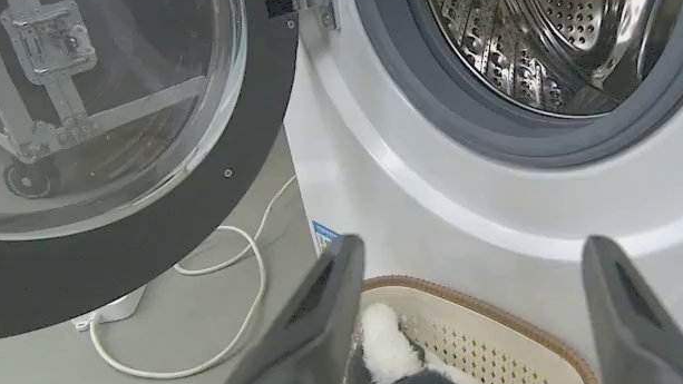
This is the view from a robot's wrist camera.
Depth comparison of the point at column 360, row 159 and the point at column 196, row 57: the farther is the point at column 360, row 159.
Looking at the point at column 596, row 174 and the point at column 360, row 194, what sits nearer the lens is the point at column 596, row 174.
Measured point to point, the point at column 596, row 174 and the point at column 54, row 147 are 425 mm apart.
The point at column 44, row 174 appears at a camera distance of 479 mm.
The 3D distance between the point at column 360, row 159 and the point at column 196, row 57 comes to 191 mm.
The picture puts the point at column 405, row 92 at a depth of 541 mm.
